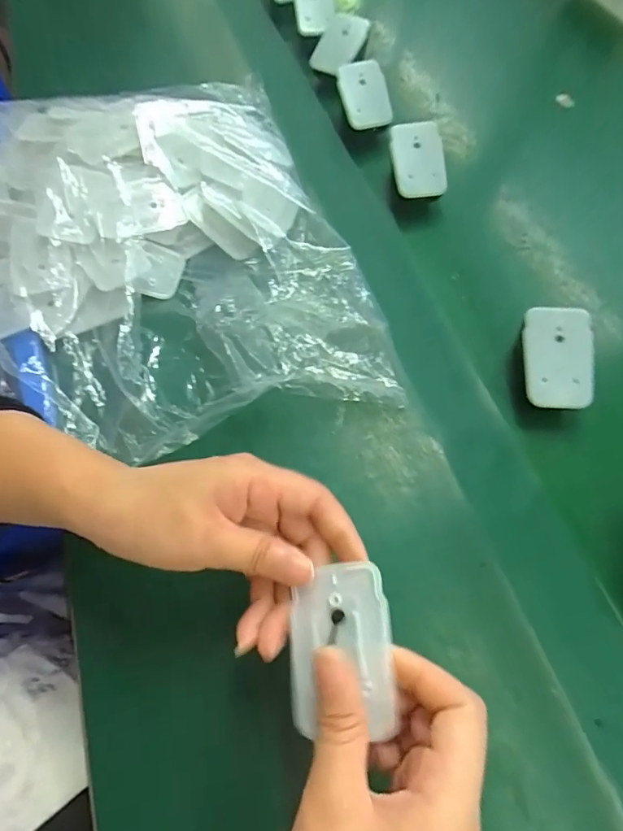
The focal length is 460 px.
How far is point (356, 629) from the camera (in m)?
0.199
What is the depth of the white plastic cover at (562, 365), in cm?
30.7
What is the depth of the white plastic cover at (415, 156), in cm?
39.3
